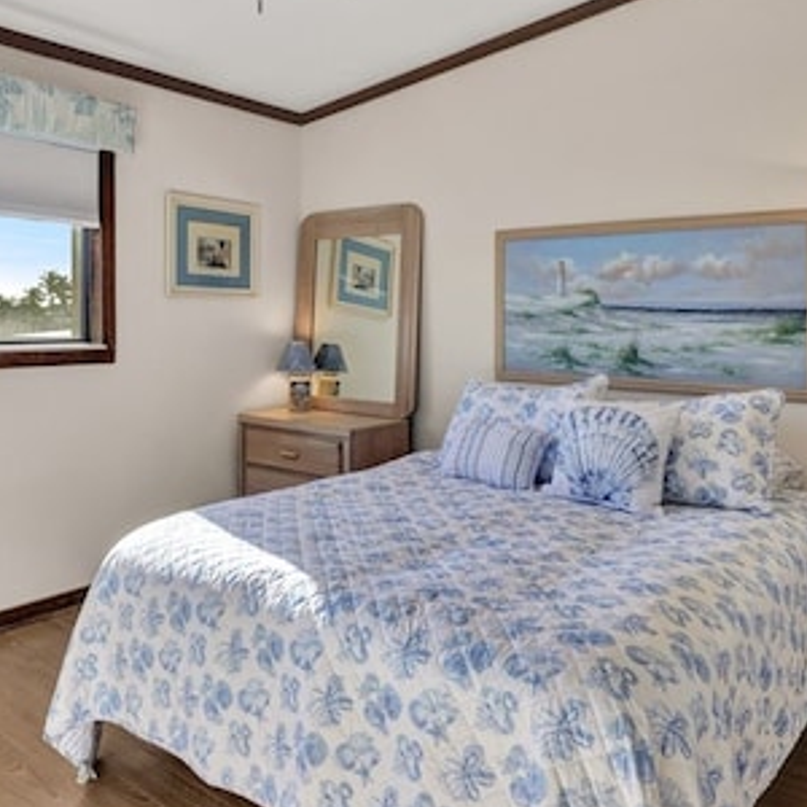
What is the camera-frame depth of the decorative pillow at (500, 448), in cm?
284.6
